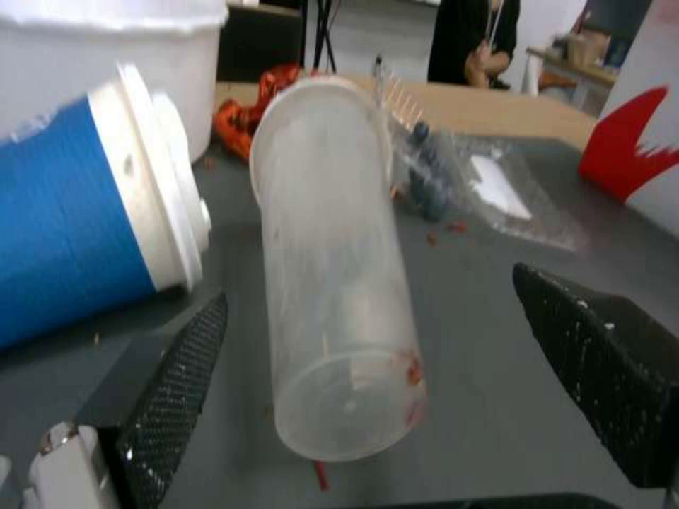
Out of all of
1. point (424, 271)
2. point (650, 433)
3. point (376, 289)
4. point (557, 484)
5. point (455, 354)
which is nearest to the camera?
point (650, 433)

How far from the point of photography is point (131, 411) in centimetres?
7.0

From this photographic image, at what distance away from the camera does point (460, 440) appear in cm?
15.9

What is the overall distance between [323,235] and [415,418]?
0.212 ft

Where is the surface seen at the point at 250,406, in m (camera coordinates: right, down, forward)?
(-0.039, 0.050, 0.155)

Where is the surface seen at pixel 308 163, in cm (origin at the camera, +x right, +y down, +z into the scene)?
(-1.4, -3.4, 16.6)

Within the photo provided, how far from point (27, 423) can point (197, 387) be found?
0.093m

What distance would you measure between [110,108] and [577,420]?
0.805 feet

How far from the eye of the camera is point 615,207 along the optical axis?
39.2cm

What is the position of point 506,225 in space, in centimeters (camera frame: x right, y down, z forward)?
(15.0, -2.2, 30.6)

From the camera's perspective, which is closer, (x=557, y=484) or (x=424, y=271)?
(x=557, y=484)

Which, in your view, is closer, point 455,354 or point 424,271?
point 455,354

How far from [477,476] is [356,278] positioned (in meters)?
0.087

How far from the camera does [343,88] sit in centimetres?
19.6

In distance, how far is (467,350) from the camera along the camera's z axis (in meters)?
0.200

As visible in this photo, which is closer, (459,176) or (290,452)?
(290,452)

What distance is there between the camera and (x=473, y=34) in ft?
5.525

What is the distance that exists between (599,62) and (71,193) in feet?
5.916

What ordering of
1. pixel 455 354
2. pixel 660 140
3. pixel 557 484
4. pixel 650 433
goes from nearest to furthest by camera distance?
1. pixel 650 433
2. pixel 557 484
3. pixel 455 354
4. pixel 660 140

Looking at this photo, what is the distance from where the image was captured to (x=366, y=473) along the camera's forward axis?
14.2 centimetres

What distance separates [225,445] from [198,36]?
21.0 cm

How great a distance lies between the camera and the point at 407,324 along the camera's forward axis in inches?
4.93

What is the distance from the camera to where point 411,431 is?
0.158 m
